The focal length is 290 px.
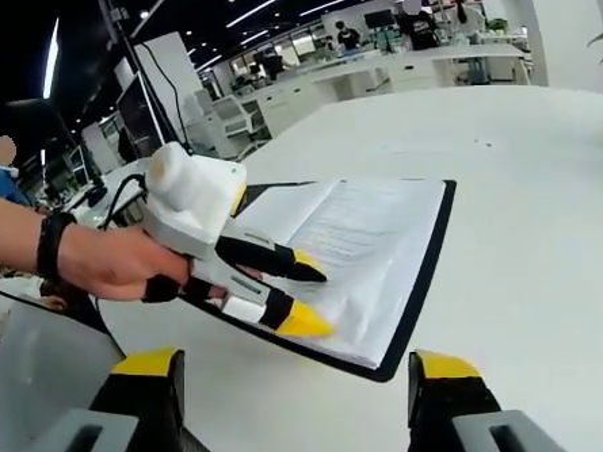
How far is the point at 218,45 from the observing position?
189.61 inches

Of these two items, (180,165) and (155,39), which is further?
(155,39)

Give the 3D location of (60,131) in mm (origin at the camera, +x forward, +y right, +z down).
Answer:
(1193, -1434, -580)

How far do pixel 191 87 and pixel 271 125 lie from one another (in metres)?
2.37

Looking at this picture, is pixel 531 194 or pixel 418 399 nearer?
pixel 418 399

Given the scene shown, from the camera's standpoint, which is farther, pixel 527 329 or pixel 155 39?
pixel 155 39

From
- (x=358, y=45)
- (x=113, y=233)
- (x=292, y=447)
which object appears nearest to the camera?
(x=292, y=447)

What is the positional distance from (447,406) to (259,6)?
6.35 metres

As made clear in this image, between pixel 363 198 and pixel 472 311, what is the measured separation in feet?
0.80

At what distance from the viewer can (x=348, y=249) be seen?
0.34 metres

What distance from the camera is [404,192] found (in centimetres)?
40.1

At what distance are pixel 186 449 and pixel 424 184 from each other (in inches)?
17.67

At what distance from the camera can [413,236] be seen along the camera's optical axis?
12.56 inches

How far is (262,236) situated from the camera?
0.30 meters

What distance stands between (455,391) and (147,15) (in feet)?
15.15

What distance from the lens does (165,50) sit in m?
3.87

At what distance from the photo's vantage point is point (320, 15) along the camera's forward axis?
494.9cm

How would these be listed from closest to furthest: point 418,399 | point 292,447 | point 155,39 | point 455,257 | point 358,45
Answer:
1. point 418,399
2. point 292,447
3. point 455,257
4. point 155,39
5. point 358,45

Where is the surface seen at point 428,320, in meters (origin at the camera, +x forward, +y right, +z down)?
(0.231, 0.116, 0.084)

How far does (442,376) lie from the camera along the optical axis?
0.08 metres

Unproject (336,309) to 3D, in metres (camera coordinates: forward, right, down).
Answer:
(0.267, 0.034, 0.080)

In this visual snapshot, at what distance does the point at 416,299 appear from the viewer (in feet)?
0.83

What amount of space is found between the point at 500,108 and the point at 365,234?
590 mm
